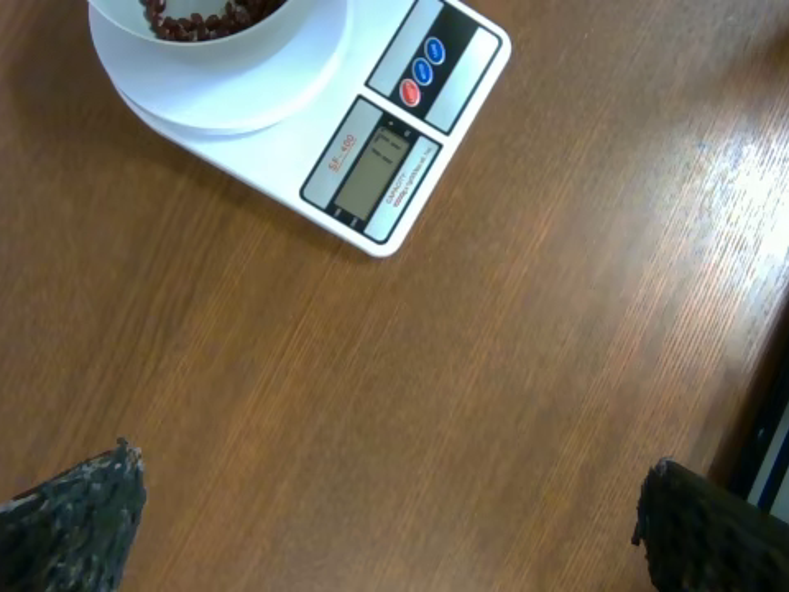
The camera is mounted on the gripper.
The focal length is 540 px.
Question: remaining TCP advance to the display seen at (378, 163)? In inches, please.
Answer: 9.1 in

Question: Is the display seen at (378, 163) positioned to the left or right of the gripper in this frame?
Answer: Left

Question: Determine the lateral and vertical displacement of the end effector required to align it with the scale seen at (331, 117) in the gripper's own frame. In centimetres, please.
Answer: Left 3.8 cm and up 3.1 cm

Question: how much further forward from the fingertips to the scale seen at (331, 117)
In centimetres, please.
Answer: 24.0 cm

